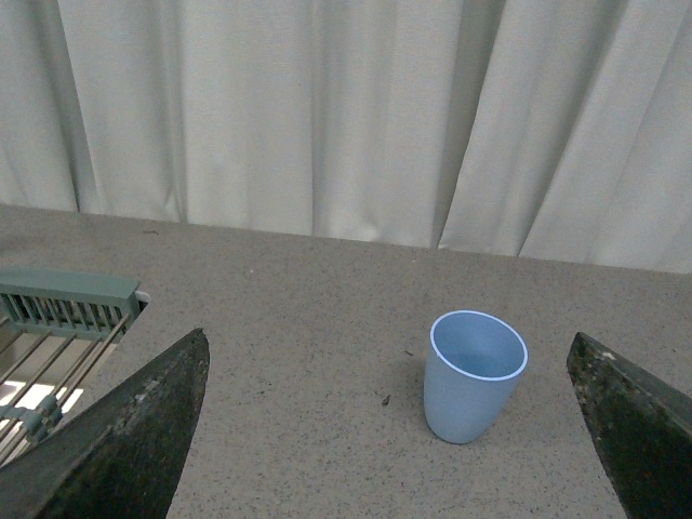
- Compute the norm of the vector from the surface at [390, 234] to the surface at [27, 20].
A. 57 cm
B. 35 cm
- A. 57 cm
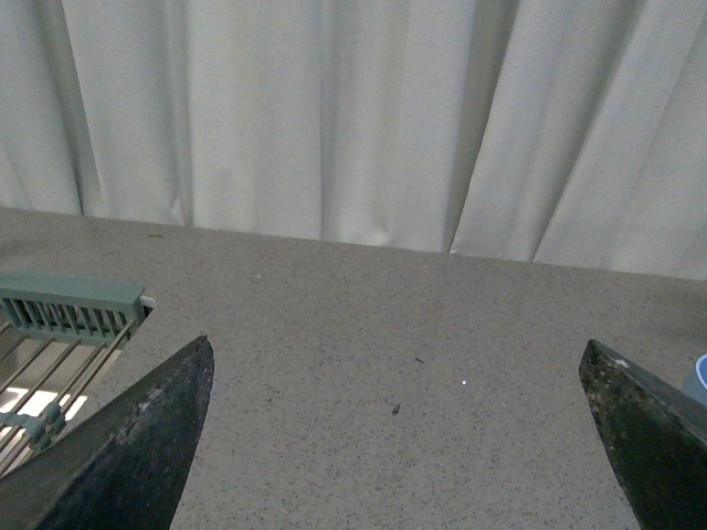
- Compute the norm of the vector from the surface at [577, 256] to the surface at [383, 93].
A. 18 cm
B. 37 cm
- B. 37 cm
